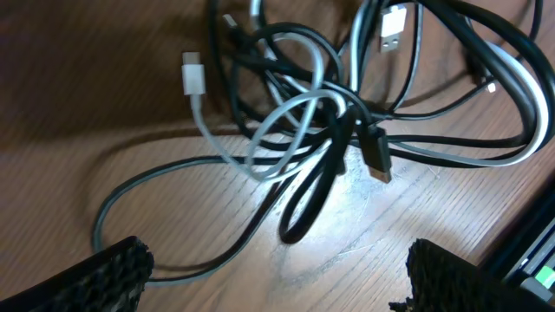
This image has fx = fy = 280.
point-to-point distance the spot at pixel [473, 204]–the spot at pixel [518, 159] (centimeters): 14.7
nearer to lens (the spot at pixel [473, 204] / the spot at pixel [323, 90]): spot at pixel [323, 90]
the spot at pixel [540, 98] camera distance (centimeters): 9.8
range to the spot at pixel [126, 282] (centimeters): 7.6
